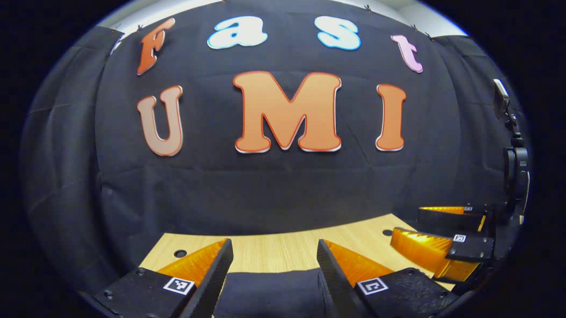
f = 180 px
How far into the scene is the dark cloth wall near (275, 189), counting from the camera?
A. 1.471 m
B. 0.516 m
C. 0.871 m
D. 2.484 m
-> B. 0.516 m
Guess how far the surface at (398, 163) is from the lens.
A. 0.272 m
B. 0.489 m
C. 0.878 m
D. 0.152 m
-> B. 0.489 m
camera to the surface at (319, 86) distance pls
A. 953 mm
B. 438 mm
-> B. 438 mm
